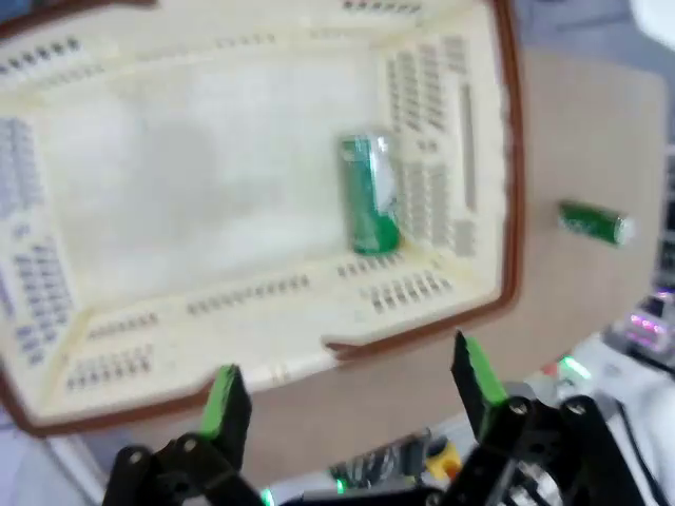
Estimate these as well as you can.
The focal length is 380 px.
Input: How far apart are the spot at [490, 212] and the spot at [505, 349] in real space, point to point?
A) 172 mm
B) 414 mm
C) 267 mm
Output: B
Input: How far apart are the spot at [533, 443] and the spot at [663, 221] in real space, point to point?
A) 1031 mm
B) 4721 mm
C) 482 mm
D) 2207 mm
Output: A
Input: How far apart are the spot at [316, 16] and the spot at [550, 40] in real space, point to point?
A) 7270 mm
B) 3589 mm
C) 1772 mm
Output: C
